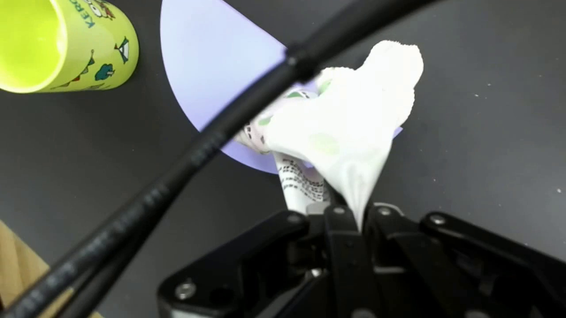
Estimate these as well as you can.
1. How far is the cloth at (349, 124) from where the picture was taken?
15.1cm.
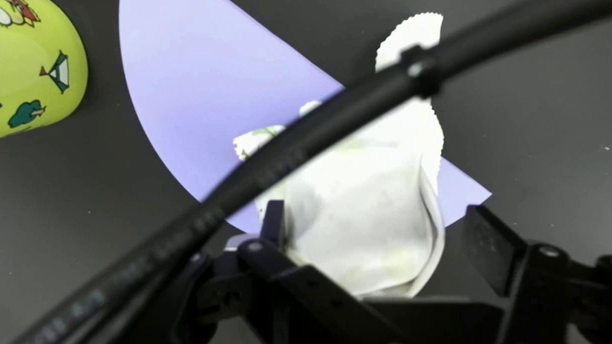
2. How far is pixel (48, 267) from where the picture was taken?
29.0cm.
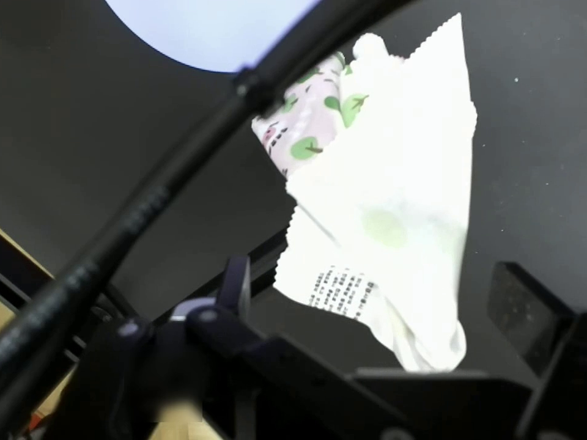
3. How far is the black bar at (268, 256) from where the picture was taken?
22.8cm.
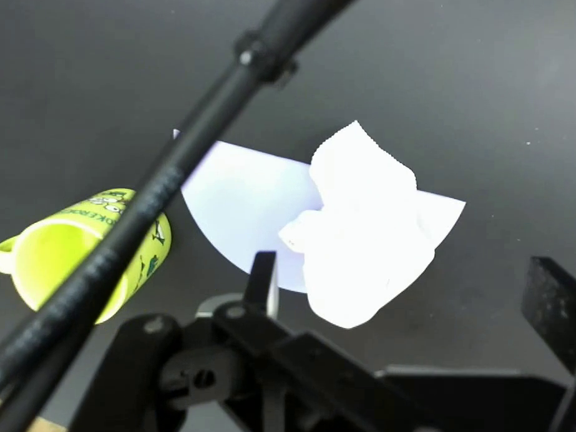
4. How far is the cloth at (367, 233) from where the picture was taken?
37.3cm.
